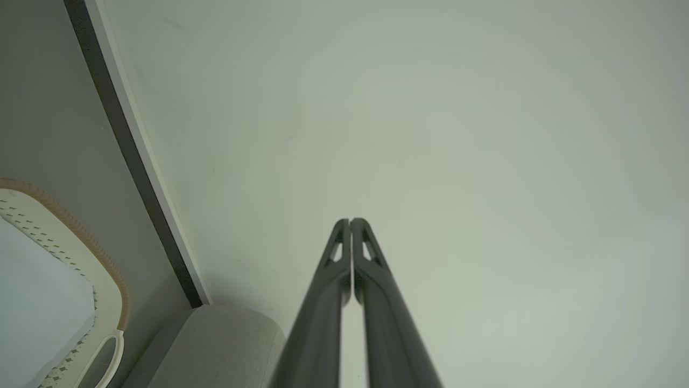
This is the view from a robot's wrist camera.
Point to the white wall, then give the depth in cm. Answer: <484, 134>, 55.2 cm
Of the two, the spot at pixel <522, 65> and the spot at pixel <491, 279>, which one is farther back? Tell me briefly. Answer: I think the spot at pixel <491, 279>.
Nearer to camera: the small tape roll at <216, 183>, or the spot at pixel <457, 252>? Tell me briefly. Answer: There isn't a small tape roll in this view.
